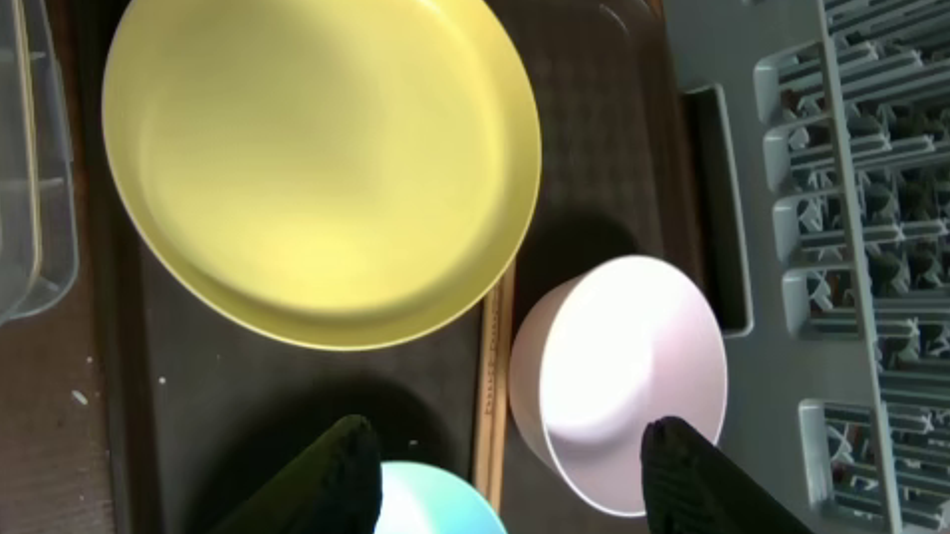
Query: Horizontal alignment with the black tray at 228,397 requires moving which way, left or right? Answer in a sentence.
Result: Relative to my fingers, the black tray at 228,397 is on my left.
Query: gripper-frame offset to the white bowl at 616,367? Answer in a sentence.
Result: Move 5.8 cm to the right, 15.3 cm down and 21.0 cm forward.
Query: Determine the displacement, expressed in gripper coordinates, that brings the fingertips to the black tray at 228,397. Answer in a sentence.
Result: Go 10.9 cm to the left, 10.0 cm down and 12.5 cm forward.
